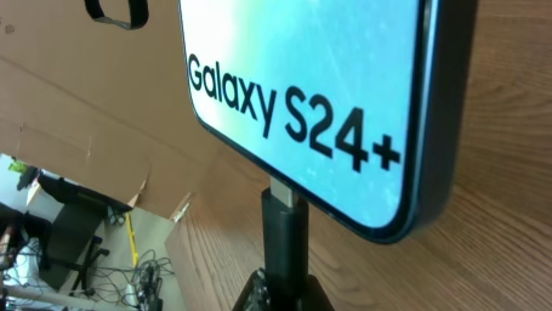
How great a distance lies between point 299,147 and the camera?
63 millimetres

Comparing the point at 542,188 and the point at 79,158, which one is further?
the point at 79,158

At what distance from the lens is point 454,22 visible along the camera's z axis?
0.039 metres

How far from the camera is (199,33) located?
3.37 inches

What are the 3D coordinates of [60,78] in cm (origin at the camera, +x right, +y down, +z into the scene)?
(-36.9, -13.2, 68.6)

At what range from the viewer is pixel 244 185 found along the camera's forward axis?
2.426ft

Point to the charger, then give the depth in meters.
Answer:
(283, 235), 0.084 meters

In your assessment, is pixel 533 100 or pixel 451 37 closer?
pixel 451 37

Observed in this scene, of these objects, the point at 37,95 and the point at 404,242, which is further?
the point at 37,95

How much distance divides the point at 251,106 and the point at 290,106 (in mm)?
13

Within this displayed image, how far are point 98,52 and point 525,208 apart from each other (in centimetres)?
68.2

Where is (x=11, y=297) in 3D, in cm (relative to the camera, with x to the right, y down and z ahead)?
(-134.7, 72.1, 206.8)

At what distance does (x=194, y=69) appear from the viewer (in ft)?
0.308

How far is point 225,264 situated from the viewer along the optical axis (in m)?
0.677

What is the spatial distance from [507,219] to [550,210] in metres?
0.037

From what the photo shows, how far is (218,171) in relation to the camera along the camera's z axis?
0.833m

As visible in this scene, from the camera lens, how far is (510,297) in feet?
1.104

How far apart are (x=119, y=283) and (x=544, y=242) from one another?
9.746ft
